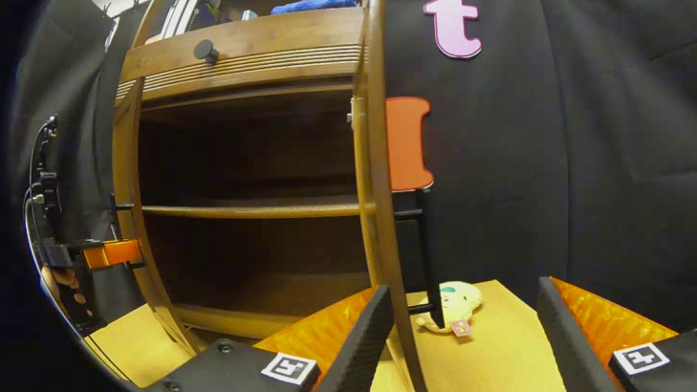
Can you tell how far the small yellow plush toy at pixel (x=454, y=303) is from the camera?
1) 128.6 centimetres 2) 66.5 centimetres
2

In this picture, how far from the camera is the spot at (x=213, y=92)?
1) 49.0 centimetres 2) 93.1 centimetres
1

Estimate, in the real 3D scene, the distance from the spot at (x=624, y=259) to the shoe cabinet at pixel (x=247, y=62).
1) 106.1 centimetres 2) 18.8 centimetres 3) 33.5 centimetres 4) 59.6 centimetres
1

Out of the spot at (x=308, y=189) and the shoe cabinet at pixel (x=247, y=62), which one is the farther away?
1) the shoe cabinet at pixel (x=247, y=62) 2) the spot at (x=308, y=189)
2

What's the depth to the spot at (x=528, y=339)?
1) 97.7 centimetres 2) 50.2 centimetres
2

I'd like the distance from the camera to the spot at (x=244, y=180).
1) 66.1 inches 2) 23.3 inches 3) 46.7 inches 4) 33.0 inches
4

